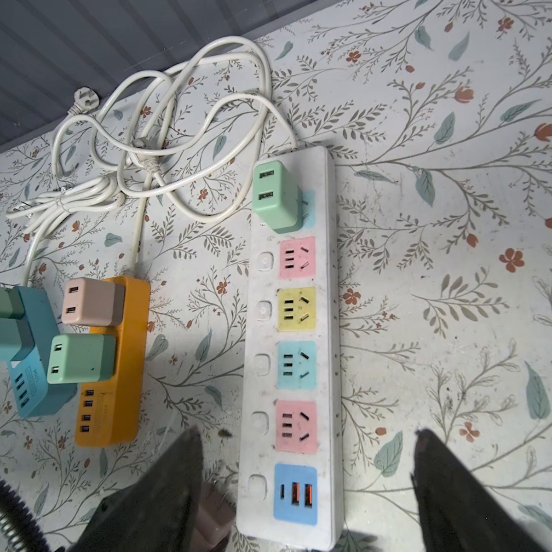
> Picture this frame reflected across its horizontal center line. On which side of the strip, left or right, does the plug land?
left
> To get the plug sliding away from the strip, which side of it do I hit, right or left, camera view?
right
